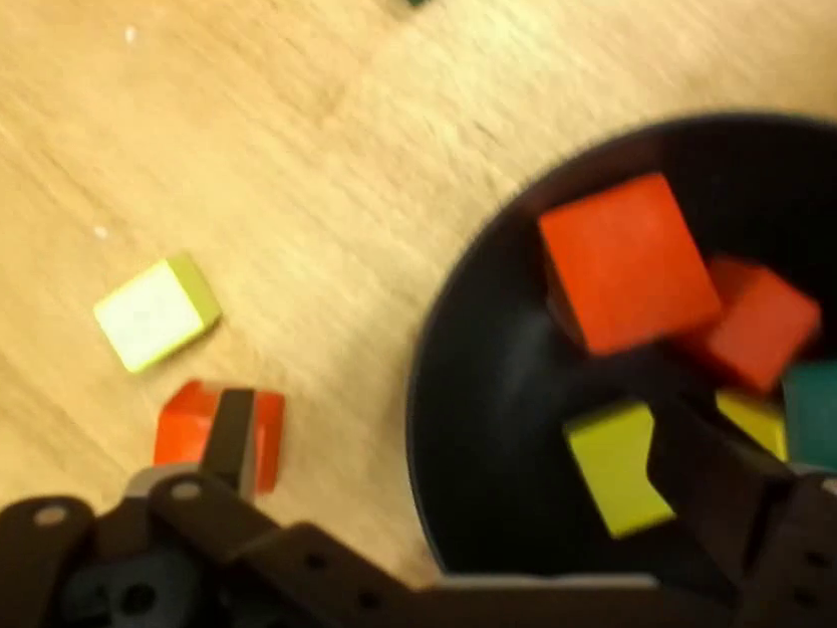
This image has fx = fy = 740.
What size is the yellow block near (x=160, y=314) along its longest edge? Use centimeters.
4.4
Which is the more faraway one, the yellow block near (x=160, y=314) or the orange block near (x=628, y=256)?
yellow block
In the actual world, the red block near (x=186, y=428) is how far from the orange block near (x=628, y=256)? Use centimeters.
15.7
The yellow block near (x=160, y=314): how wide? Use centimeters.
3.1
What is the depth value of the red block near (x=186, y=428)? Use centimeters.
26.1
